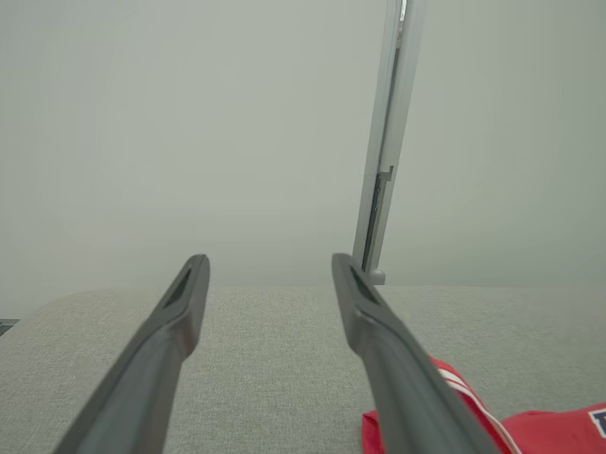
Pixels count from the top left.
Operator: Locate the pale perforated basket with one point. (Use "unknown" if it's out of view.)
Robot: unknown
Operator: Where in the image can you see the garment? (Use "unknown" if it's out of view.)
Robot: (555,431)
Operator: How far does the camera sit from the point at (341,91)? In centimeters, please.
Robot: 68.2
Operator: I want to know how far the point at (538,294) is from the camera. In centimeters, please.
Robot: 49.6
